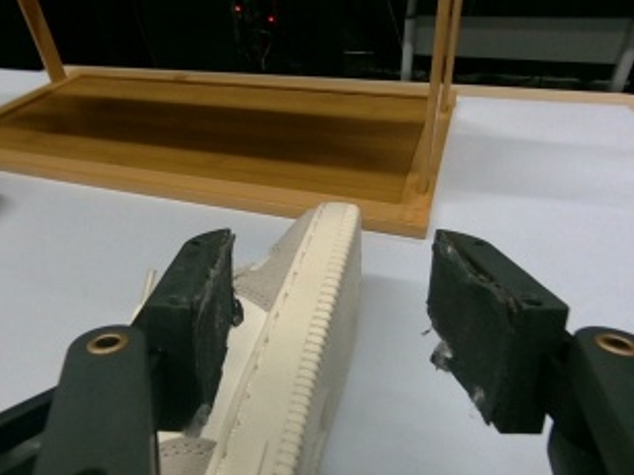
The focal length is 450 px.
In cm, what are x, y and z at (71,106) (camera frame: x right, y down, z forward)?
(-26.3, -14.0, 46.2)

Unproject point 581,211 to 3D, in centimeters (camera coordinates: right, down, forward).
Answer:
(16.7, -1.6, 29.2)

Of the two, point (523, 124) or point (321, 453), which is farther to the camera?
point (523, 124)

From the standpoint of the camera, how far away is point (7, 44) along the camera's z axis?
131.7 centimetres

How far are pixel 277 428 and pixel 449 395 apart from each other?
102mm

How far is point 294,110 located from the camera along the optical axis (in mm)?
424

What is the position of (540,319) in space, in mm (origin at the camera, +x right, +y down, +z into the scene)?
(35, 13, 72)

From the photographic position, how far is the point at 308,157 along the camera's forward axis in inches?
13.79

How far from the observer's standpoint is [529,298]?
0.074m

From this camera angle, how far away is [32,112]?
45.4 centimetres

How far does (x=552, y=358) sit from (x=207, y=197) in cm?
27.0

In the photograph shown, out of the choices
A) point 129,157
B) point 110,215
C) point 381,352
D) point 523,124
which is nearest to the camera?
point 381,352

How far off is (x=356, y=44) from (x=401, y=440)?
216.2 cm

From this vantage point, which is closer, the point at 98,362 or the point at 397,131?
the point at 98,362

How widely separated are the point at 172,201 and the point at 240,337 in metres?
0.205

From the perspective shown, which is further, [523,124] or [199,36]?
[199,36]

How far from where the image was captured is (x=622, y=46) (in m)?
1.556

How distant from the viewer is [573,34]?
157.8 cm

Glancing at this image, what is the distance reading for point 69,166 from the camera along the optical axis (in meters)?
0.348

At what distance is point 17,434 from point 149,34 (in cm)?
180.6

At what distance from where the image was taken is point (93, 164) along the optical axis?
351mm

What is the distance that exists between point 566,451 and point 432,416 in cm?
12.6

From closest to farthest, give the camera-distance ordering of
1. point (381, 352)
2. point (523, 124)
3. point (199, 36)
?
point (381, 352)
point (523, 124)
point (199, 36)
